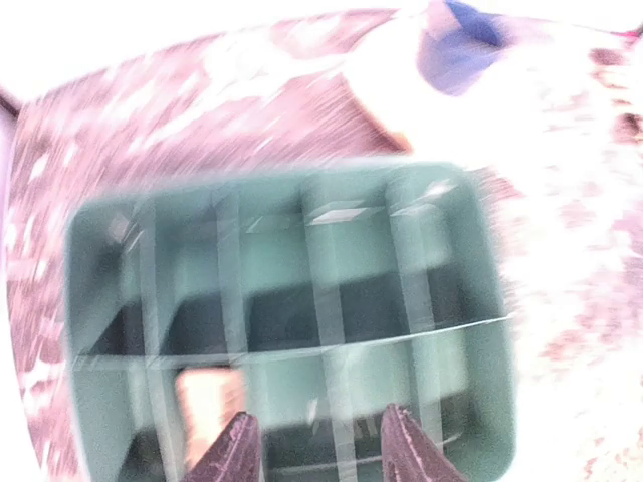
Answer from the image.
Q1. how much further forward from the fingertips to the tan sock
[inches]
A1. ~3.8 in

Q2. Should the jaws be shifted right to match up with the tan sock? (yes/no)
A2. no

